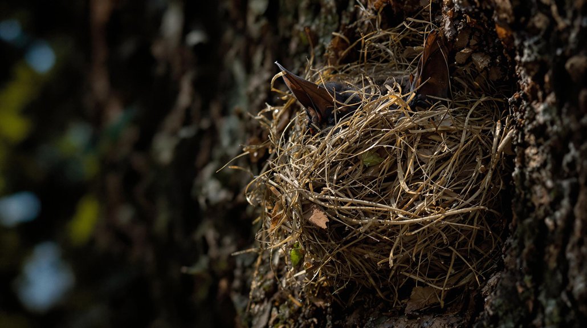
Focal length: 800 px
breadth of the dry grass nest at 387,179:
13.0cm
